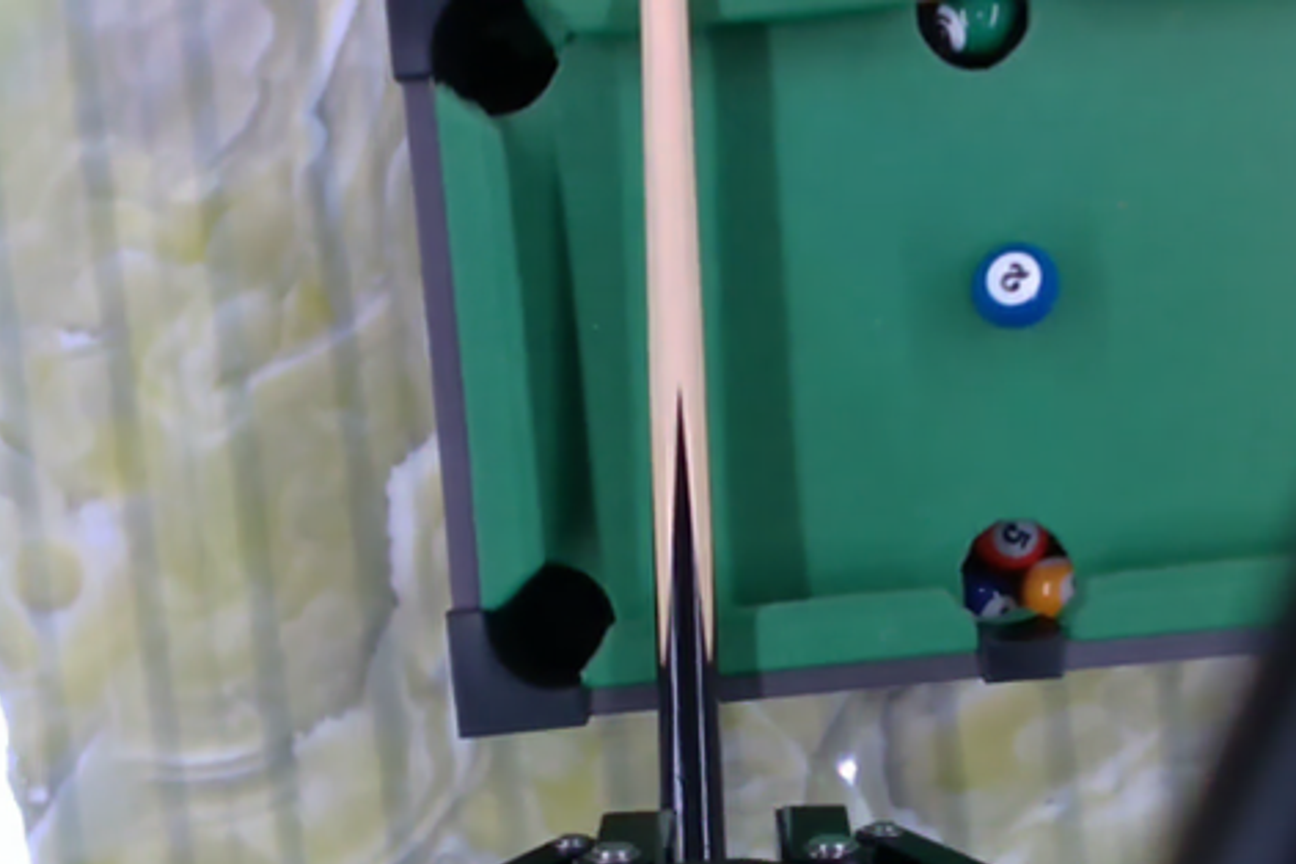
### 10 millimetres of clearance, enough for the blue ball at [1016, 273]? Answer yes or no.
No

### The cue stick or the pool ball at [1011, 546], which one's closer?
The cue stick

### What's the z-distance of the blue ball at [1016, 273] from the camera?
352 millimetres

